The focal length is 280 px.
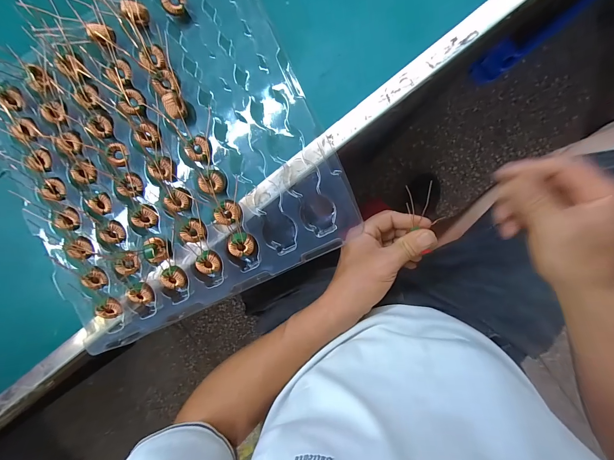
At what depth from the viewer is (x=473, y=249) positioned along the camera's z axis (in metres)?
0.403

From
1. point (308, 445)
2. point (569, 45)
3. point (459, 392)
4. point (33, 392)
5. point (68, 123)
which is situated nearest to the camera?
point (308, 445)

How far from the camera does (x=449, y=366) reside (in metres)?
0.256

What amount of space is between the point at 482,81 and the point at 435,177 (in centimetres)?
30.8

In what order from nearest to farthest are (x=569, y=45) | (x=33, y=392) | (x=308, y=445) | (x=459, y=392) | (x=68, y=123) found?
(x=308, y=445), (x=459, y=392), (x=68, y=123), (x=33, y=392), (x=569, y=45)

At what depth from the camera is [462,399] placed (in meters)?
0.224

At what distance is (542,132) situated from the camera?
860 millimetres

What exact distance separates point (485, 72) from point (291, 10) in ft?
2.603

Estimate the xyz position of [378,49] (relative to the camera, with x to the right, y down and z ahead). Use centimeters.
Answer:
(6.4, -16.3, 25.0)

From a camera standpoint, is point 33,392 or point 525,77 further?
point 525,77

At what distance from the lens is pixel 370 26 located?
24.7cm

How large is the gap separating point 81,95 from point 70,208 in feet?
0.345

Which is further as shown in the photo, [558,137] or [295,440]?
[558,137]

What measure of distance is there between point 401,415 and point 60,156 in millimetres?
379

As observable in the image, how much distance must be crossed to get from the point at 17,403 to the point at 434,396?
17.16 inches

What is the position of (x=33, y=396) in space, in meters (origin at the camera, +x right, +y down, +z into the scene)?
(-0.311, 0.189, 0.316)

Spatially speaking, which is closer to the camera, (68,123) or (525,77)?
(68,123)

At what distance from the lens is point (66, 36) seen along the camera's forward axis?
24.8 centimetres

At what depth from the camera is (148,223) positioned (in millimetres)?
261

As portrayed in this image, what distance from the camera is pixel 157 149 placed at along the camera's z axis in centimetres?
25.2

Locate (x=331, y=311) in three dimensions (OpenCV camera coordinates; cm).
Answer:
(2.5, 8.3, 28.2)

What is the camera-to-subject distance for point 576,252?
23.0cm

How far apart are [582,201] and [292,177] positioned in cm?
23.5
